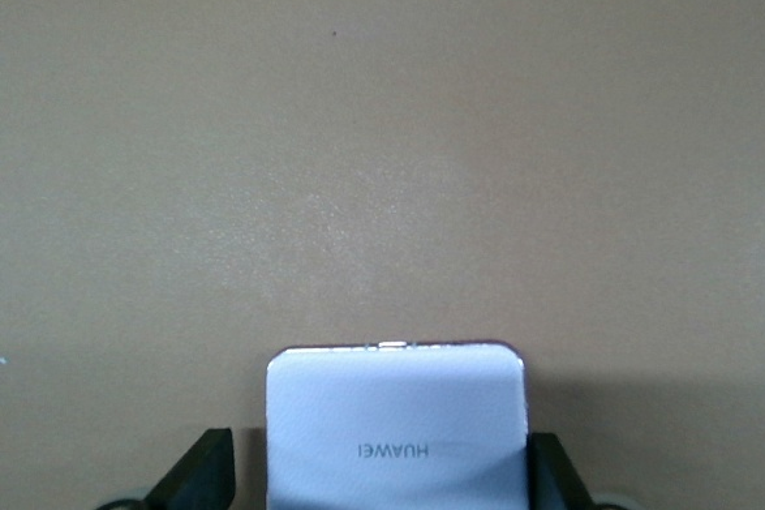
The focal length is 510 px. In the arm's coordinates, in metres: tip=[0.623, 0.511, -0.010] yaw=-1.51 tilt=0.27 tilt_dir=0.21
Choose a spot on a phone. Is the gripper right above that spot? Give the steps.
Phone: at (398, 438)
Going straight down, the gripper lands at: (387, 445)
Gap right in the picture ≈ 0.005 m
Gap up in the picture ≈ 0.006 m
Picture right, in the arm's axes = (cos(yaw), sin(yaw)) = (cos(-1.51), sin(-1.51)) = (0.061, -0.998)
Picture up, in the arm's axes = (-sin(yaw), cos(yaw)) = (0.998, 0.061)
Move = gap right × picture right + gap up × picture up = 0.005 × (0.061, -0.998) + 0.006 × (0.998, 0.061) = (0.006, -0.005) m
New position = tip + move = (0.623, 0.511) + (0.006, -0.005) = (0.629, 0.506) m
Distance to move = √(0.006² + (-0.005)²) = 0.008 m
Lined up (within 0.02 m)? 0.008 < 0.02, so yes
